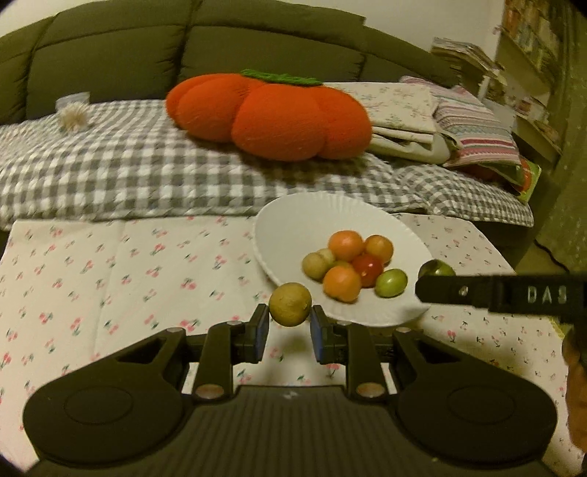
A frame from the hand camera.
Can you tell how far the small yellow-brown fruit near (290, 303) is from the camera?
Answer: roughly 14.1 cm
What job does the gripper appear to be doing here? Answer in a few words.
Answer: Moving small fruits to or from a bowl.
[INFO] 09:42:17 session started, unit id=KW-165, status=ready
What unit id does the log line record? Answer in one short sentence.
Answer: The unit id recorded is KW-165.
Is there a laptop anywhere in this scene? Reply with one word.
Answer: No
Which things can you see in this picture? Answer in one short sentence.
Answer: I can see a white bowl of small round fruits, a patterned tablecloth, a checked blanket, an orange pumpkin cushion, a green sofa and black grippers.
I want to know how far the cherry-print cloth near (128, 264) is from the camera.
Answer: roughly 25.3 cm
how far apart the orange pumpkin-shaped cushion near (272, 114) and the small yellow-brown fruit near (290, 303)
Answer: roughly 26.8 cm
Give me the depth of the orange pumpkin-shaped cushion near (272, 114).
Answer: roughly 32.0 cm
